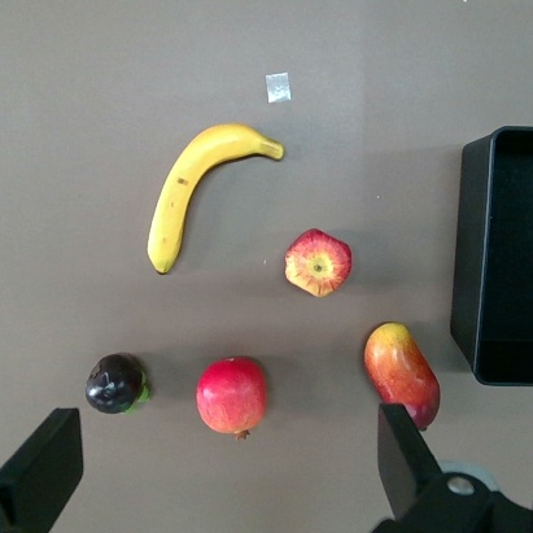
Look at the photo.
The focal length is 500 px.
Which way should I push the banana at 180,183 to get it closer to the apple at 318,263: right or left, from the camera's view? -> right
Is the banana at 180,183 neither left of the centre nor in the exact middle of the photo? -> no
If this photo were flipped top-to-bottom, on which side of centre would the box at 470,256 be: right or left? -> right
